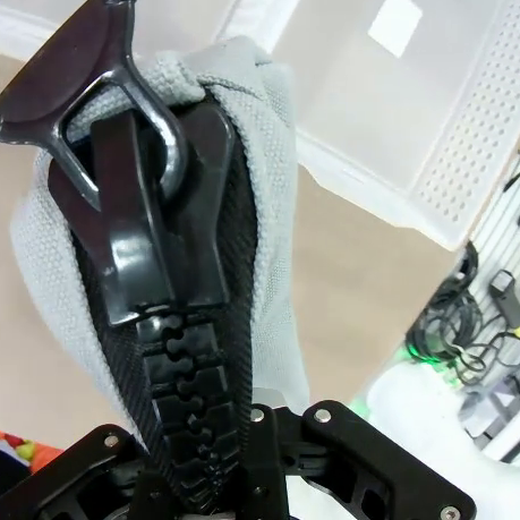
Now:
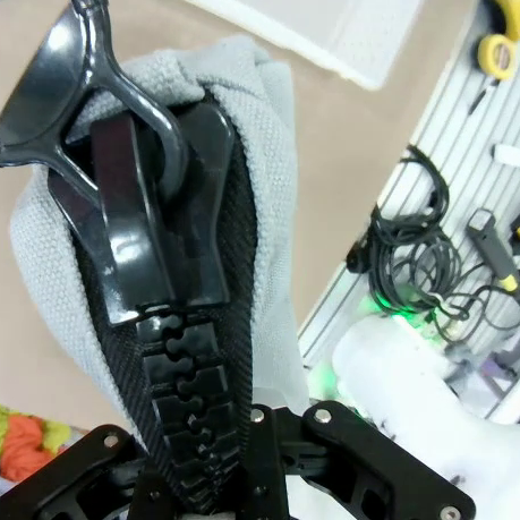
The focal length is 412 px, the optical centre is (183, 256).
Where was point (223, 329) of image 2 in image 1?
on the gripper
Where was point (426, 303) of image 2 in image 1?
[449, 354]
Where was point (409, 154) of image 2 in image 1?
hidden
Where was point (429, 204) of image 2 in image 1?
[461, 270]
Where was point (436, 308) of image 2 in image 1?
[457, 358]
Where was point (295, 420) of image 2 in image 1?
on the gripper
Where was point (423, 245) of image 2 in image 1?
[453, 305]
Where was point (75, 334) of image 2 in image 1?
on the gripper
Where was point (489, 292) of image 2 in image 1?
[502, 339]
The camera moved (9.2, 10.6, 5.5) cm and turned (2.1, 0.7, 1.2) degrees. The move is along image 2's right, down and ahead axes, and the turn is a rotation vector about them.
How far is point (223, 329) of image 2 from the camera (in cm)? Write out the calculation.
In image 1: it moves with the camera, so can't triangulate
Depth ≈ 7.2 cm
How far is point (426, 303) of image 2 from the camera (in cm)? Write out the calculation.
In image 1: (449, 354)
Lens distortion: too large to triangulate
Depth ≈ 52.0 cm
